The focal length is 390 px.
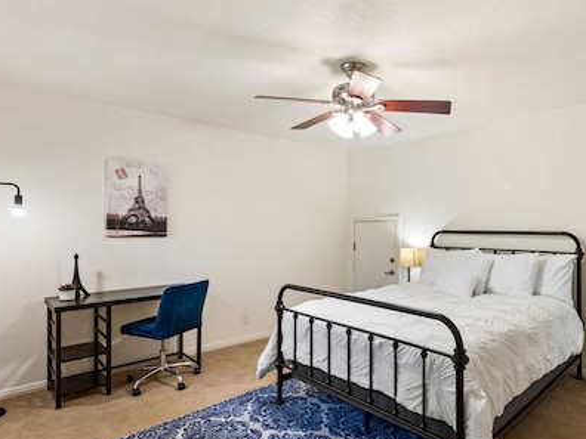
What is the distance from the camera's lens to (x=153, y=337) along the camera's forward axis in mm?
3542

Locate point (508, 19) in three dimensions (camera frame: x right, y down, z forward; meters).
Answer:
(1.19, -1.10, 1.99)

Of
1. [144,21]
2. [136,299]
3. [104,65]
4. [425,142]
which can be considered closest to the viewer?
[144,21]

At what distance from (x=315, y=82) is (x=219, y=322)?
2890 millimetres

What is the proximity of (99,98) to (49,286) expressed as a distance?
1697mm

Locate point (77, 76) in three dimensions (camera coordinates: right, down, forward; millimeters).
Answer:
(-1581, -1092, 3347)

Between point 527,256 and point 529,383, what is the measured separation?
147cm

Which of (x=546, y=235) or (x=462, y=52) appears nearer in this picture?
(x=462, y=52)

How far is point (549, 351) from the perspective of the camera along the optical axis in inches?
98.1

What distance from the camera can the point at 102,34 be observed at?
2.60 m

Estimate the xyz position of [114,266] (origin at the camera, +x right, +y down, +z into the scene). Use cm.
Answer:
(-162, 45, 408)

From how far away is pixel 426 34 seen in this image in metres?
2.23

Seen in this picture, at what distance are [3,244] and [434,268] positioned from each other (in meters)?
3.79

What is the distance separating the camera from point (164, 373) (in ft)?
13.0

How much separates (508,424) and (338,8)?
8.26 ft

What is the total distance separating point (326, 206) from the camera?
5618 millimetres

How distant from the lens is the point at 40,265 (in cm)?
378

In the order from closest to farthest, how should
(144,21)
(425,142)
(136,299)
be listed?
(144,21) < (136,299) < (425,142)

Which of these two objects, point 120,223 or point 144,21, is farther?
point 120,223

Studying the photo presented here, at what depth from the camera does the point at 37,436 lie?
2935 mm

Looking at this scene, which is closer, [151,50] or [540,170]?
[151,50]

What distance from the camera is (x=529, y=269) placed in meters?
3.23

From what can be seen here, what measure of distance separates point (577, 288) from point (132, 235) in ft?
14.0
